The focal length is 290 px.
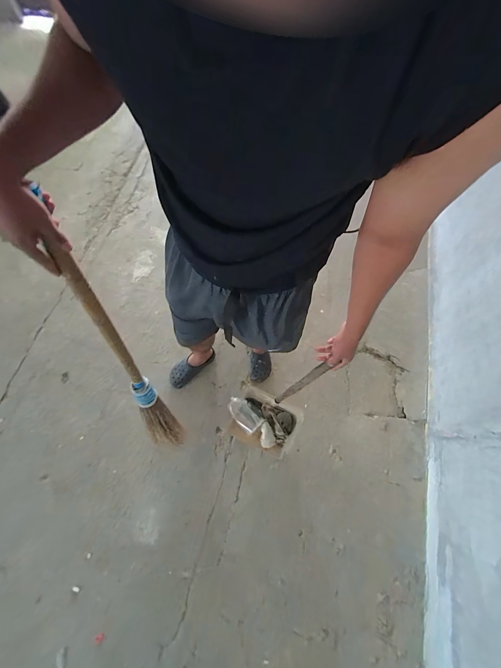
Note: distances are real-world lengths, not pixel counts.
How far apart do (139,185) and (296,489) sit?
1935 millimetres

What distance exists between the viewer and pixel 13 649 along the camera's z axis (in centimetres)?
105.2

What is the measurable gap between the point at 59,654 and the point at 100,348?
1.174m

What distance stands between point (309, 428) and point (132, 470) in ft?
2.655

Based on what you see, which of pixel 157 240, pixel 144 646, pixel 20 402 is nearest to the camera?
pixel 144 646

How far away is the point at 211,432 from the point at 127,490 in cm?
42.1

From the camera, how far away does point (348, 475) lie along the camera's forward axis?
1.275 meters

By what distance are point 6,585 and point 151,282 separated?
4.642 feet

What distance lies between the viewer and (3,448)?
1.282m

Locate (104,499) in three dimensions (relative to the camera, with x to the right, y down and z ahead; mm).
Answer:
(-622, 704, 1234)

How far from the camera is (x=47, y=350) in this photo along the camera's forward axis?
1.454 metres

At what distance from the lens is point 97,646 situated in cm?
107.3

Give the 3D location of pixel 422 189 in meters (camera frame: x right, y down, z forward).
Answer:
(0.168, -0.141, 0.283)

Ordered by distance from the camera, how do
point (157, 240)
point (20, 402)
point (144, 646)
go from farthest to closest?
point (157, 240) → point (20, 402) → point (144, 646)

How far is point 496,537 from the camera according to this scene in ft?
2.860

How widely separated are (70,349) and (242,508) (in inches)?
44.90

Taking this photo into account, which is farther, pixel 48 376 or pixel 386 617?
pixel 48 376

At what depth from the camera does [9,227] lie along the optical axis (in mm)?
384

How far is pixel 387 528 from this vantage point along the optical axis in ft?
3.934

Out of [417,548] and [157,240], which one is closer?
[417,548]

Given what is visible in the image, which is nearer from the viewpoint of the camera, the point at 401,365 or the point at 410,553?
the point at 410,553

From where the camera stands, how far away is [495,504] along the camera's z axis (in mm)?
899

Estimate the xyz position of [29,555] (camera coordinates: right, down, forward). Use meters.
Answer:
(-0.899, 0.898, 1.173)
